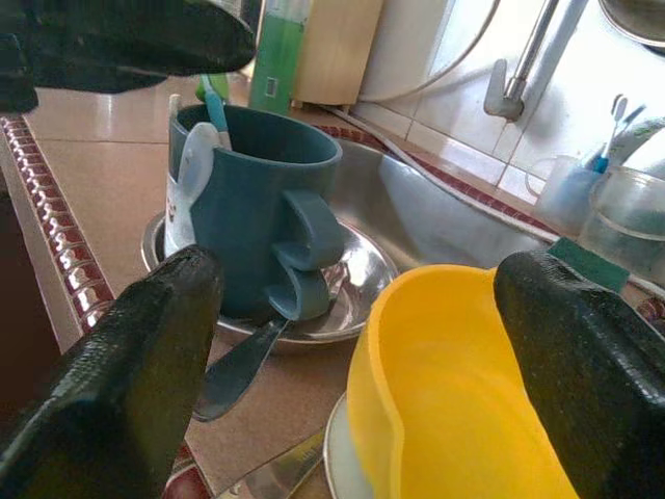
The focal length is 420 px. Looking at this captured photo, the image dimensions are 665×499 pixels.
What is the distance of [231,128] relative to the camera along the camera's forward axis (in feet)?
0.750

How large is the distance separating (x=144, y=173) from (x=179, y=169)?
0.624ft

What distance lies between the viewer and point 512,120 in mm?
577

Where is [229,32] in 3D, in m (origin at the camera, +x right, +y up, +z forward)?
(-0.039, 0.080, 0.157)

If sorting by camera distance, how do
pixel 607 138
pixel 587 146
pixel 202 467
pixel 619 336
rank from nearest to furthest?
1. pixel 619 336
2. pixel 202 467
3. pixel 607 138
4. pixel 587 146

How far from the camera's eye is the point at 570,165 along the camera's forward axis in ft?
1.592

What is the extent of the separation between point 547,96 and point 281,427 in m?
0.554

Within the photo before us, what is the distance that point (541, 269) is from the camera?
86 mm

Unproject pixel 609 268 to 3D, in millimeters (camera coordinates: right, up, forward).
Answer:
(239, -21, 360)

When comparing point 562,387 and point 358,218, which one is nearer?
point 562,387

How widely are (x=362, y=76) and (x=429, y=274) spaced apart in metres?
0.646

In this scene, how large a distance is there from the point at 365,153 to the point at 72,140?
0.408 meters

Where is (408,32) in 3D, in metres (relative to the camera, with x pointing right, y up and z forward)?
(0.125, 0.349, 0.688)

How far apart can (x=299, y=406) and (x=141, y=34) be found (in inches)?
5.90

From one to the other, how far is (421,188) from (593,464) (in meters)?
0.556

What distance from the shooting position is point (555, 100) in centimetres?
54.1

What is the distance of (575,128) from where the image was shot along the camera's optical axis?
52.8 centimetres

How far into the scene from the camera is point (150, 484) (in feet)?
0.215

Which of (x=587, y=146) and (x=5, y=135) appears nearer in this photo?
(x=5, y=135)

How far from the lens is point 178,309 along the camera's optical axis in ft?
0.235

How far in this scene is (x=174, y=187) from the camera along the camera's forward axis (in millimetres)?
185

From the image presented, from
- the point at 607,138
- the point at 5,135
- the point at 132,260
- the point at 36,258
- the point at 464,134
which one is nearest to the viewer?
the point at 132,260

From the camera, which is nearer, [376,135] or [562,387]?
[562,387]
